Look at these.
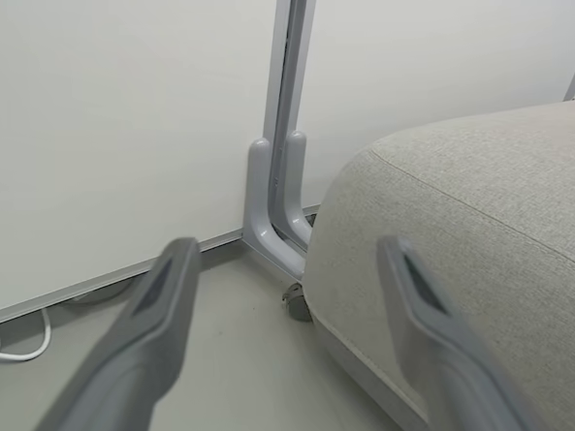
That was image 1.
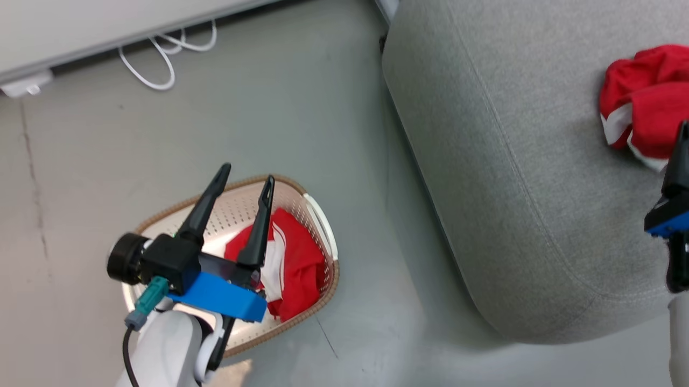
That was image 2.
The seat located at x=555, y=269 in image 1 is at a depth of thirty-six centimetres.
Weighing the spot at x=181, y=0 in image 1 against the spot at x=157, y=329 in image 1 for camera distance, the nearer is the spot at x=157, y=329 in image 1.
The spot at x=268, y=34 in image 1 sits sixty-seven centimetres from the camera.
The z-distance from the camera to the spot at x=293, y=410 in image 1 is sixty-one centimetres.
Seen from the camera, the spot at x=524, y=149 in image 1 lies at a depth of forty-eight centimetres.
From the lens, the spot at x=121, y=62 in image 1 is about fifty-five centimetres away.
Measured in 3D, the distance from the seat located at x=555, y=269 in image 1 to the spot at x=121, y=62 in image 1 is forty-nine centimetres.
